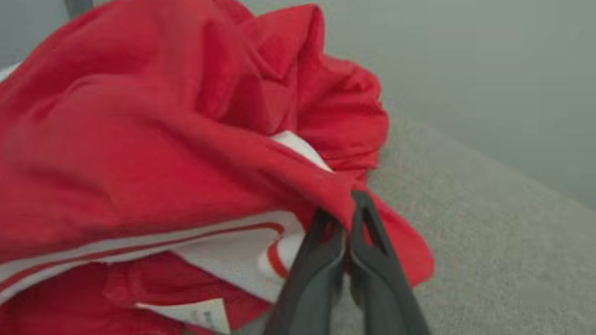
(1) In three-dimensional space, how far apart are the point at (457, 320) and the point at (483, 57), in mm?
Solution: approx 369 millimetres
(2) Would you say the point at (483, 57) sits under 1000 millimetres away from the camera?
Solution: Yes
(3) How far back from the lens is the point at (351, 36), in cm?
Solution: Approximately 46.3 centimetres.
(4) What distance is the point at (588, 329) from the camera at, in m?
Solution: Around 0.165 metres.
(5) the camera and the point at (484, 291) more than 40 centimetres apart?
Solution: No
